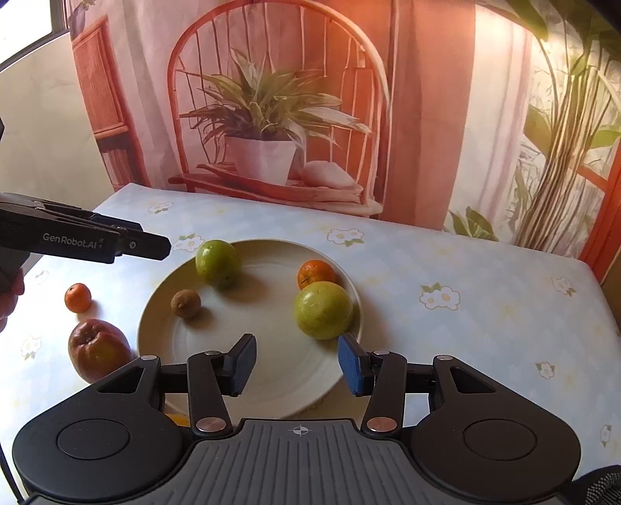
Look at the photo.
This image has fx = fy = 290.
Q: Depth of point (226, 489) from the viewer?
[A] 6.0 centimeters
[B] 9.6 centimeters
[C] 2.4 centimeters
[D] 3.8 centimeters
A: D
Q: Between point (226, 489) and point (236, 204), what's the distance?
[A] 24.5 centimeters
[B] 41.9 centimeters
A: B
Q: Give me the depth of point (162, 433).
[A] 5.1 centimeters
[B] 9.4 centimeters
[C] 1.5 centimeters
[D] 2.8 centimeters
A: A
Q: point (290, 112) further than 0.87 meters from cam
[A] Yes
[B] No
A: B
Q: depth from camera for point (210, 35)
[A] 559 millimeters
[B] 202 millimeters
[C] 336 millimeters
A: C
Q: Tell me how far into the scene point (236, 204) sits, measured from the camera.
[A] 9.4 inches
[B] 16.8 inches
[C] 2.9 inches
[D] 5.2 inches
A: B
